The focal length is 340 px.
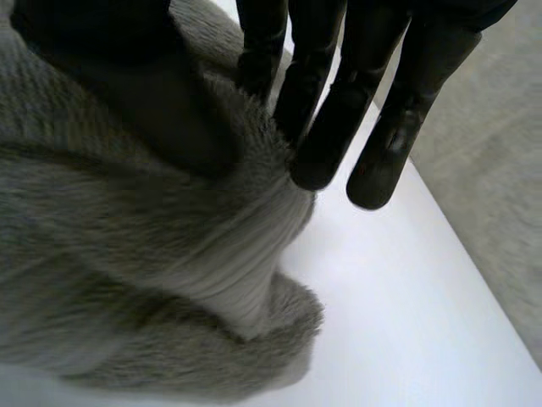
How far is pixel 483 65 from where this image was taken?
50.3 centimetres

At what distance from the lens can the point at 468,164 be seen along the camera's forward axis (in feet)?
1.676

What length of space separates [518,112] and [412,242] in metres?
0.263

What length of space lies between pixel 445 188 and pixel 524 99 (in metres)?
0.159

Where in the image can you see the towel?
(128, 255)

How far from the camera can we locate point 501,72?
0.486 meters

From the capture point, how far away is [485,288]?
0.470 metres

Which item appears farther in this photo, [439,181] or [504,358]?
[439,181]

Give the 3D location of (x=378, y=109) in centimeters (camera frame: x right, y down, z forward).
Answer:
(20.4, -16.7, 61.1)

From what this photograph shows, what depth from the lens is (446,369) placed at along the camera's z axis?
0.313m

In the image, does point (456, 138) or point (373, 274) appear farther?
point (456, 138)

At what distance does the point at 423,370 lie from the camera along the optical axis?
29.3 cm

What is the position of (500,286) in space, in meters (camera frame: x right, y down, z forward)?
(0.331, 0.122, 0.472)

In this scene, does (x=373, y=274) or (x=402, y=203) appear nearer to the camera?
(x=373, y=274)

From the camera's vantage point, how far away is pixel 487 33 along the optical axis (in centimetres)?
50.2

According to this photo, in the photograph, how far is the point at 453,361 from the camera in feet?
1.071

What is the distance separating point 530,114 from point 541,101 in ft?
0.066
